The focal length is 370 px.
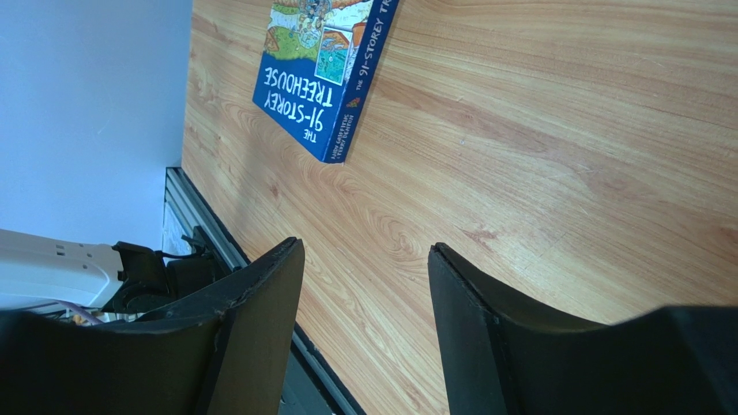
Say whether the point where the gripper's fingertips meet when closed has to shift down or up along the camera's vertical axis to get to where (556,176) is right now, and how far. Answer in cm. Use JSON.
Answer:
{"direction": "up", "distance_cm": 3.3}

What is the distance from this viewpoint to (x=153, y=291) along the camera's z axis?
1.559 ft

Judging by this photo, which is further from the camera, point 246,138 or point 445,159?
point 246,138

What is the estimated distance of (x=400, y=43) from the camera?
26.5cm

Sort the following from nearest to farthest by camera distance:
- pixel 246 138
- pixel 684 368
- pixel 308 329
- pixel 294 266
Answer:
pixel 684 368, pixel 294 266, pixel 308 329, pixel 246 138

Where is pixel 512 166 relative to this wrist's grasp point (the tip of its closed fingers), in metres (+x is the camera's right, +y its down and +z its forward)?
(0.084, -0.040, 0.060)

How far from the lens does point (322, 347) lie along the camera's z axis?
1.221ft

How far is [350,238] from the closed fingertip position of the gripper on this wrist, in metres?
0.177

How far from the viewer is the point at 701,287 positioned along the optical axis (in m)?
0.152

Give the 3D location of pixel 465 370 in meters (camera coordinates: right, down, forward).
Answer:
(0.025, 0.041, 0.093)

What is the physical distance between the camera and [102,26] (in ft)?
1.868

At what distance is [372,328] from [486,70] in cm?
21.6

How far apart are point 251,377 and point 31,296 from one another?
1.487 ft

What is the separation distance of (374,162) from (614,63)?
0.553 ft

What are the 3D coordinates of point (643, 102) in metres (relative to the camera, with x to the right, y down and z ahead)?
(0.123, -0.046, 0.161)

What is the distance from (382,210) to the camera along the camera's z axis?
29.2 centimetres

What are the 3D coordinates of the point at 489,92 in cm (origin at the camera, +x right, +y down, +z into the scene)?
(7.3, -6.6, 21.6)

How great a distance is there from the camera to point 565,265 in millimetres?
192

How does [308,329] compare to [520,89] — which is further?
[308,329]

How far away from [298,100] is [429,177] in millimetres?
143

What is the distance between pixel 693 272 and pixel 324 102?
9.79 inches

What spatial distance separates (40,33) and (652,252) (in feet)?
2.503

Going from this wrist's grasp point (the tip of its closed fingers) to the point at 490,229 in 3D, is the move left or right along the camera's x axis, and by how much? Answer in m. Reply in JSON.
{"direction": "right", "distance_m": 0.076}

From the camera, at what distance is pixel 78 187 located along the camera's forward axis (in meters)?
0.684

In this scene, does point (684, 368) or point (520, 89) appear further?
point (520, 89)

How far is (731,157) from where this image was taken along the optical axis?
14.3 cm

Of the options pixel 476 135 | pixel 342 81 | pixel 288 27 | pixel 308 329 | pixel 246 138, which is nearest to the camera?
pixel 476 135
